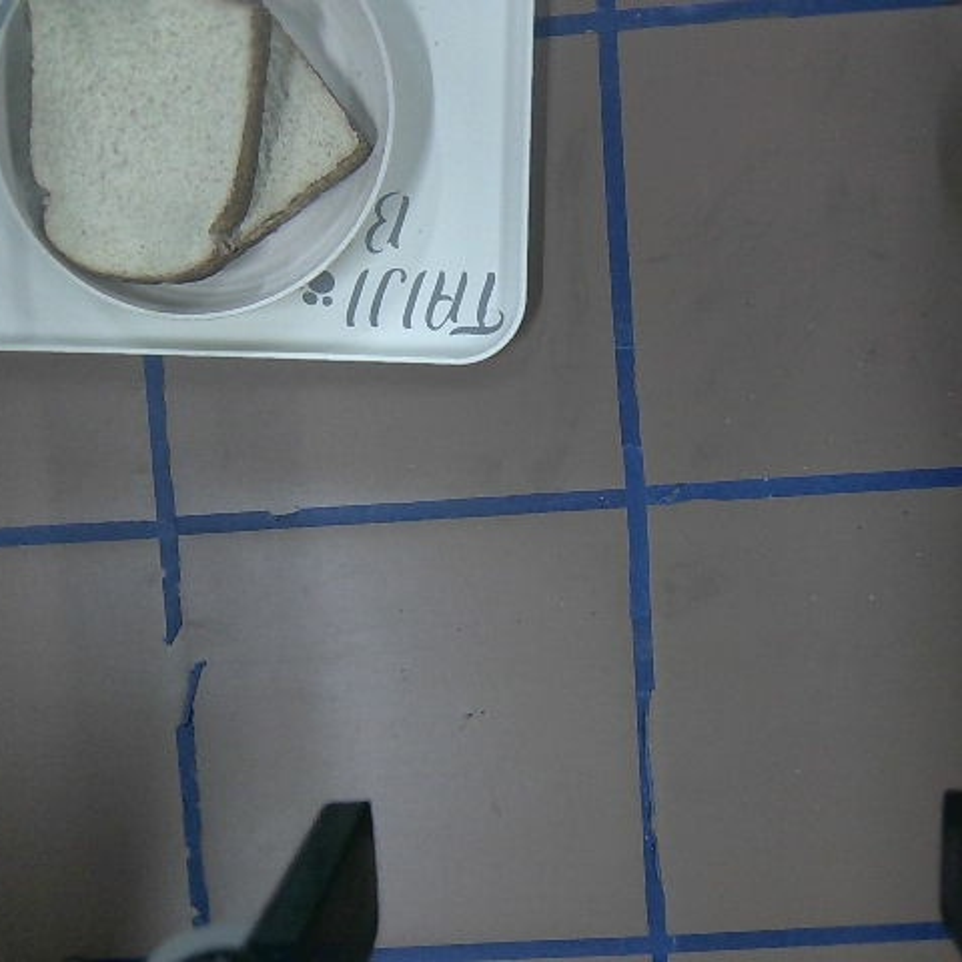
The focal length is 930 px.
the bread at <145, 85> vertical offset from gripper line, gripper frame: Up: 8.2 inches
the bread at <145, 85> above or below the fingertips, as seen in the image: Above
